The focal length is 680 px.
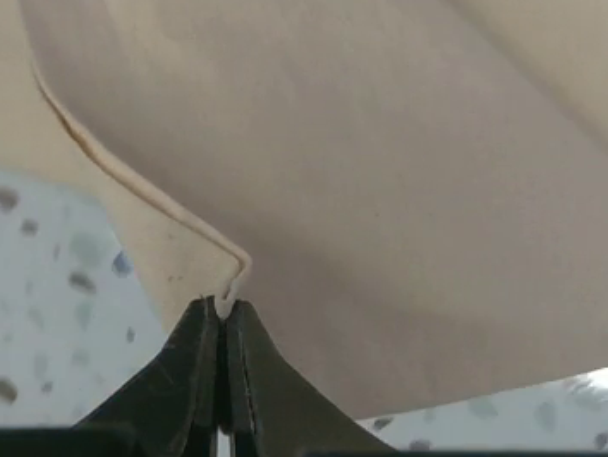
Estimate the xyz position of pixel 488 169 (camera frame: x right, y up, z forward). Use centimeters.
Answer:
(7.4, 2.4, 28.4)

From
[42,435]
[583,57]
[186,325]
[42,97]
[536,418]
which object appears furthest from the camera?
[42,97]

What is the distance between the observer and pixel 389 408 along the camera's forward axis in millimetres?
298

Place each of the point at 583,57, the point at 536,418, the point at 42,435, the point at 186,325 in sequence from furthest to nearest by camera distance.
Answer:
the point at 536,418 > the point at 583,57 > the point at 186,325 > the point at 42,435

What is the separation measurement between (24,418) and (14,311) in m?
0.065

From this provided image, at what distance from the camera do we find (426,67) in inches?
11.11

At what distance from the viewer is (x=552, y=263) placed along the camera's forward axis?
11.25 inches

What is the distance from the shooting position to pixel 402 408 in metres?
0.299

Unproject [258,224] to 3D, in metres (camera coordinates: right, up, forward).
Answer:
(-0.020, 0.002, 0.296)

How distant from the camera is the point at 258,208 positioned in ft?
0.972

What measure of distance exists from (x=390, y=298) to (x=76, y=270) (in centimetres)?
16.9

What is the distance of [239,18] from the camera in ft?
0.950

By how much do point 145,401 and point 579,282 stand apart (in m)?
0.238

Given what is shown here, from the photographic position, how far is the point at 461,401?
30.3cm

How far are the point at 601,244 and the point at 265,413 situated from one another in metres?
0.235

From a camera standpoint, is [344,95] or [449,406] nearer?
[344,95]

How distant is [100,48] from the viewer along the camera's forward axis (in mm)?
304

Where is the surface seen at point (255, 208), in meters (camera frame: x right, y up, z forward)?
(-0.022, 0.009, 0.296)

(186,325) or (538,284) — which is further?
(538,284)

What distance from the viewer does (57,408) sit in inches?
14.62

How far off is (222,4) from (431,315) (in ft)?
0.528

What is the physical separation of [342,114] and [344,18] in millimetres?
39

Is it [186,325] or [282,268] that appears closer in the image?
[186,325]
